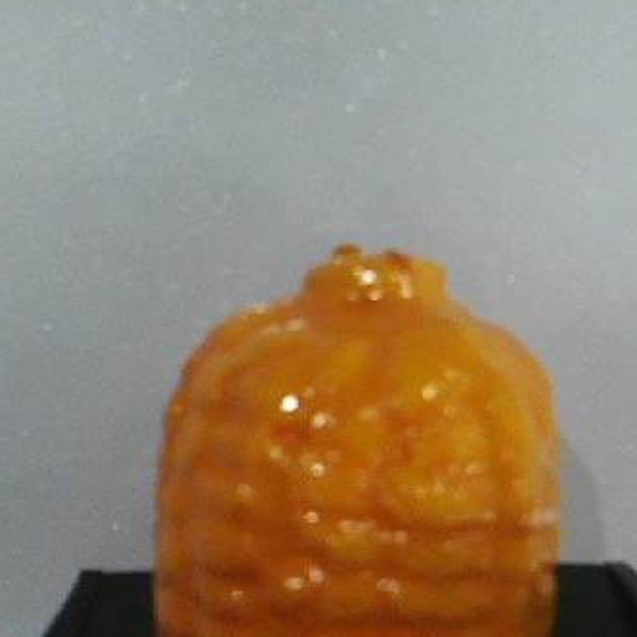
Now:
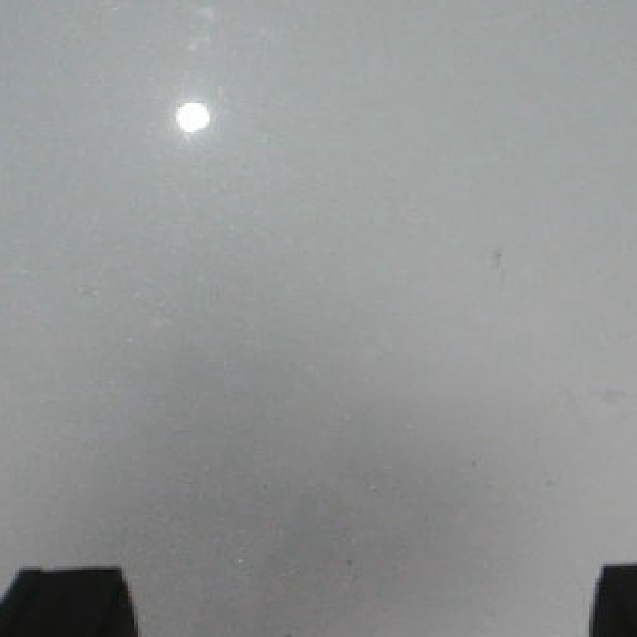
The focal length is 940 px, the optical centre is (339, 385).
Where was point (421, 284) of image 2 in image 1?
out of view
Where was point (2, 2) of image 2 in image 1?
out of view
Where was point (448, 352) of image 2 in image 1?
out of view
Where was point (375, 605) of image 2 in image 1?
out of view
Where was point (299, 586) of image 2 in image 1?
out of view
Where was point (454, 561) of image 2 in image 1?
out of view
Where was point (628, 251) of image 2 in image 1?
out of view
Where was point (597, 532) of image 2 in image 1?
out of view
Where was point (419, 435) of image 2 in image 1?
out of view
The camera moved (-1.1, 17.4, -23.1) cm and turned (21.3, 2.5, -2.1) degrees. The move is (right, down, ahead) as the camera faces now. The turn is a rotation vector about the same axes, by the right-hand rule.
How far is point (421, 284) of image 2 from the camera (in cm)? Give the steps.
Same point in image 1: out of view, so can't triangulate
Depth by eye ~ 33.6 cm
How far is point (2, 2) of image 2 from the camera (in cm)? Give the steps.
Same point in image 1: out of view, so can't triangulate
Depth by eye ~ 37.5 cm
